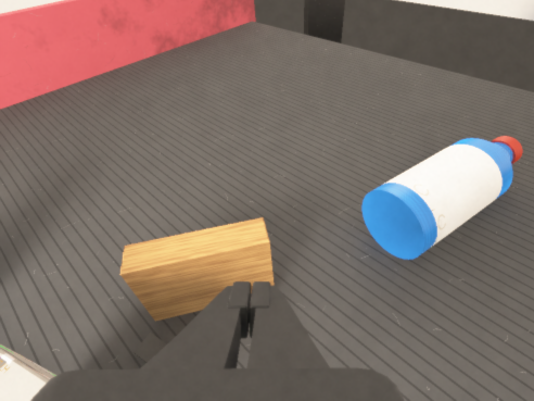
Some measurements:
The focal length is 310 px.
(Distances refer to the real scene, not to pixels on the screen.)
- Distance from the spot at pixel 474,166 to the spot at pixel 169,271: 0.250 metres
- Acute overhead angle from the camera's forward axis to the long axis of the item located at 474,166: 62 degrees
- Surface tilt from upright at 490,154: 73 degrees
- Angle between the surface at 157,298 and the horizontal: 90 degrees
